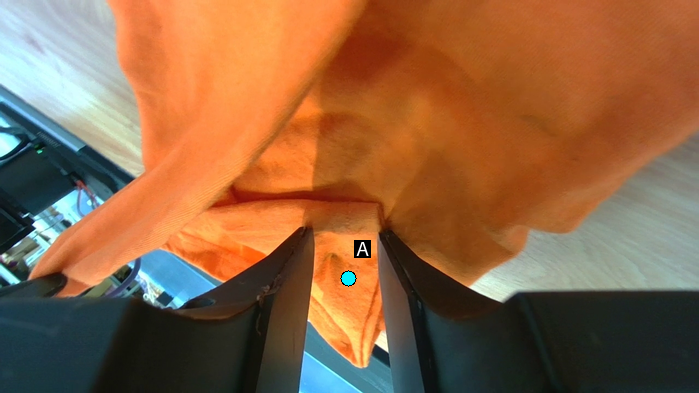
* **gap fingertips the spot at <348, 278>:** 2.5 centimetres
